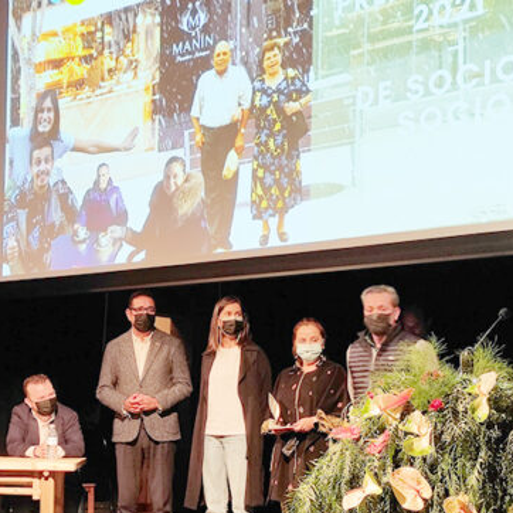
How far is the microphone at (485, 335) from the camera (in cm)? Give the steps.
Opposite edges: (506, 307), (460, 372)
Real span parallel to the image plane: about 21.4 cm
Span in pixels = sqrt((506 - 460)^2 + (372 - 307)^2) = 80 px
Focal length: about 1180 px
Distance = focal length * real span / span in pixels = 1180 * 21.4 / 80 = 315.6 cm
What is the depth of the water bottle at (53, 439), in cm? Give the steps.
Opposite edges: (50, 422), (54, 458)
Real span parallel to the image plane: about 15.8 cm
Span in pixels = sqrt((54 - 50)^2 + (458 - 422)^2) = 36 px
Distance = focal length * real span / span in pixels = 1180 * 15.8 / 36 = 517.9 cm
